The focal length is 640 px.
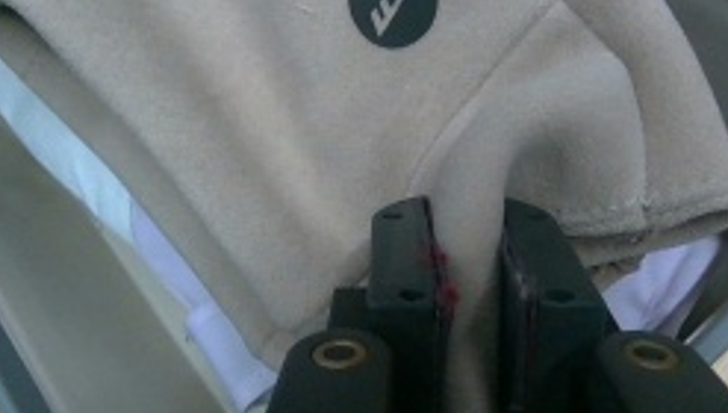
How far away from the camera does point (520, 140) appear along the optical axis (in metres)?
0.10

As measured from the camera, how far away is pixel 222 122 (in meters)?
0.11

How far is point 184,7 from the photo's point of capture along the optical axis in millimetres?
114

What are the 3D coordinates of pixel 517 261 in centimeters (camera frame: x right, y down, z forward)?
(2.0, 0.7, 8.3)

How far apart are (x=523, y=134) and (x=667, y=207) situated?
0.081 ft

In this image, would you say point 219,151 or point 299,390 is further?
point 219,151

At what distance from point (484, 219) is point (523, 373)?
1.09 inches

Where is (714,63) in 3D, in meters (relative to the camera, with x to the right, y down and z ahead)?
(0.086, -0.035, 0.153)

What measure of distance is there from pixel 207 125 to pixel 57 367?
0.347 feet

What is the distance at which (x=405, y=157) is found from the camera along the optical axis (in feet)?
0.36

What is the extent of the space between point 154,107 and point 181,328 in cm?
14.9

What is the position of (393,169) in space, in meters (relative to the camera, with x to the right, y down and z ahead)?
(0.005, -0.006, 0.111)

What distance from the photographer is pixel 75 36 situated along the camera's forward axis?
0.12m

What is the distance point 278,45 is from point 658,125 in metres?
0.07

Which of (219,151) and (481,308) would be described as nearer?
(481,308)

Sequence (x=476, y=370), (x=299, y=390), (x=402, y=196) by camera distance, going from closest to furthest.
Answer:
(x=299, y=390), (x=476, y=370), (x=402, y=196)

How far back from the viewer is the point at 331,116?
11.4 cm

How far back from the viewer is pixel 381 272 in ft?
0.27

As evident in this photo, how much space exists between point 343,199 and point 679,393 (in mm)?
65

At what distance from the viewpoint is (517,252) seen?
0.09 metres

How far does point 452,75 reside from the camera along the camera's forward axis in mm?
106

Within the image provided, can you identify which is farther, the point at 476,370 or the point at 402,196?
the point at 402,196

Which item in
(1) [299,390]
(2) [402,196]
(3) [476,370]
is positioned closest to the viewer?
(1) [299,390]
